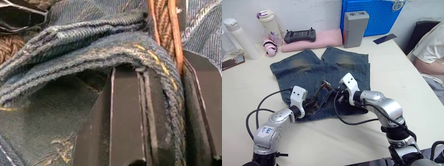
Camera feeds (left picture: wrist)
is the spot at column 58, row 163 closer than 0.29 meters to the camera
Yes

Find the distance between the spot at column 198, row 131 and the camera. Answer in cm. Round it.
About 6 centimeters

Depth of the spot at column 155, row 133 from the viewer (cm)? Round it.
About 6 centimeters

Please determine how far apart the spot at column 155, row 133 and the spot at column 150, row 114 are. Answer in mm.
About 5 millimeters

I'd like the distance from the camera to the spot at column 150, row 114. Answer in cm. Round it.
About 6 centimeters

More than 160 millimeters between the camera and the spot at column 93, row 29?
No

